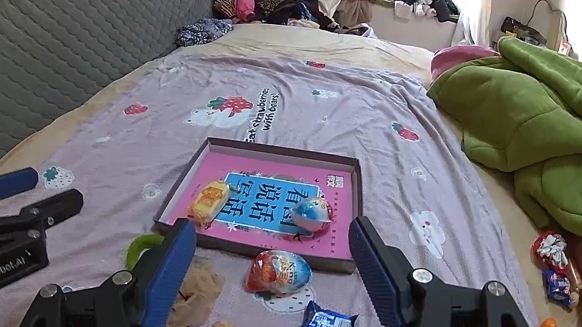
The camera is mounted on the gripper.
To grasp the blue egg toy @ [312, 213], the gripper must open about 5.2 centimetres.
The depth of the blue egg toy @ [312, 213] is 36.6 centimetres.
